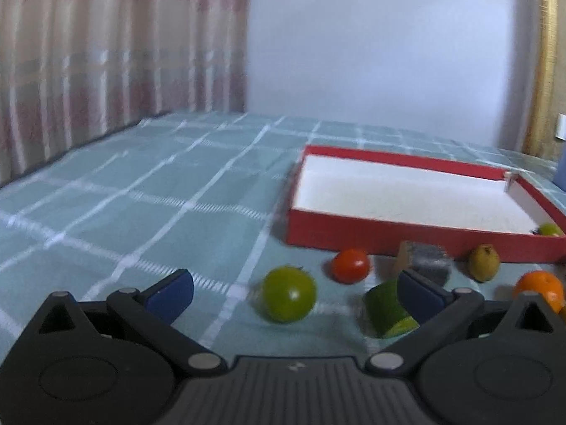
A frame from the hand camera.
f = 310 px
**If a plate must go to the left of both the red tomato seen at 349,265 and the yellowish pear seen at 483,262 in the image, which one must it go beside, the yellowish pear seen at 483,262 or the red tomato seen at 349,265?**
The red tomato

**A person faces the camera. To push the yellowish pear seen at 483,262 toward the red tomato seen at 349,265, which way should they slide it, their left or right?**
Right

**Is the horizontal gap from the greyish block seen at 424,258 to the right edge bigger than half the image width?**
No

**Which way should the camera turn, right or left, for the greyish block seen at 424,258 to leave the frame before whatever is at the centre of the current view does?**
Left

